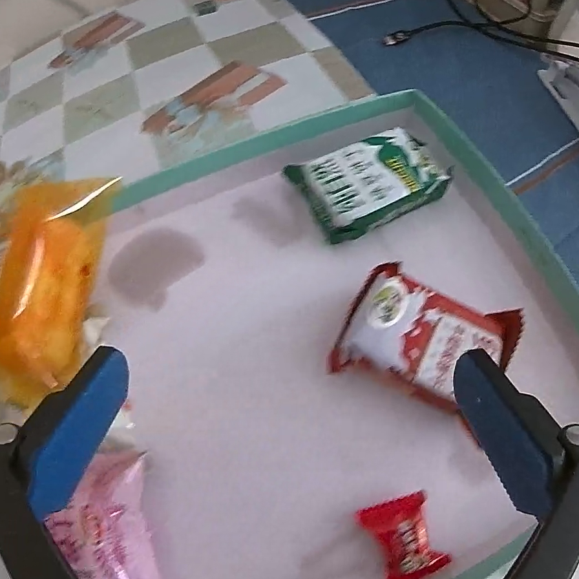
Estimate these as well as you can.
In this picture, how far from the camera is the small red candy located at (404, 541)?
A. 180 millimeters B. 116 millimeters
B.
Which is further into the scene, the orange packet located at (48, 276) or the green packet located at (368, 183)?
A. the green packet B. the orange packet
A.
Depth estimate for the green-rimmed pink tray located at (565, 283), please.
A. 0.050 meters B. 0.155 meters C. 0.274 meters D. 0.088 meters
B.
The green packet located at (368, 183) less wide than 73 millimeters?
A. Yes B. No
A.
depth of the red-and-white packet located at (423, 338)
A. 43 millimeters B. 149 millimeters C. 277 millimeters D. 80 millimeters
B.
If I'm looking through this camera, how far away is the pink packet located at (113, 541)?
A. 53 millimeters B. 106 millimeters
B.
